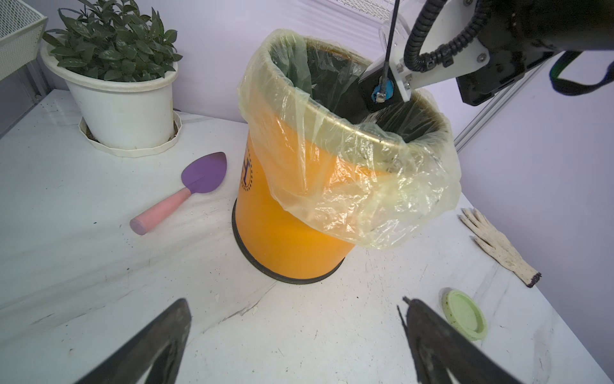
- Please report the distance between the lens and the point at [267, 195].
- 25.1 centimetres
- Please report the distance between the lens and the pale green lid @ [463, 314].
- 40.9 centimetres
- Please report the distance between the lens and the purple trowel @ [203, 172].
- 41.9 centimetres
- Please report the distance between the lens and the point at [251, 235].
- 32.2 centimetres
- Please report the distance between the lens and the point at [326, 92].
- 34.8 centimetres
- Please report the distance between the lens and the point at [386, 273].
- 41.9 centimetres
